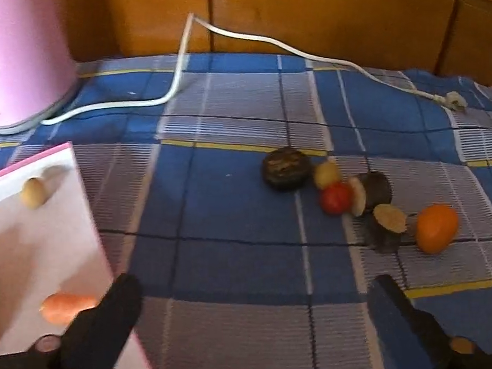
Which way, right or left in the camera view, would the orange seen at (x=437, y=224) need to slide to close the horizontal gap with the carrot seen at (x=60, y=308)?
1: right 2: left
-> 2
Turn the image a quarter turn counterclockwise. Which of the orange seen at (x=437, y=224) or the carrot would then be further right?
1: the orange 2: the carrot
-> 2
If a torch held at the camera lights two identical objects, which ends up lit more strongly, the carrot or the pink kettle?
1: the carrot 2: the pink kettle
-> 1
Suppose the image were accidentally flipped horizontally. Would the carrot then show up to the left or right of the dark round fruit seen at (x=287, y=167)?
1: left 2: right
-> 2
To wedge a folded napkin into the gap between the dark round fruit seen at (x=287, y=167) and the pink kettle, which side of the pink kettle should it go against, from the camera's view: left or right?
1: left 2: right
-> 2
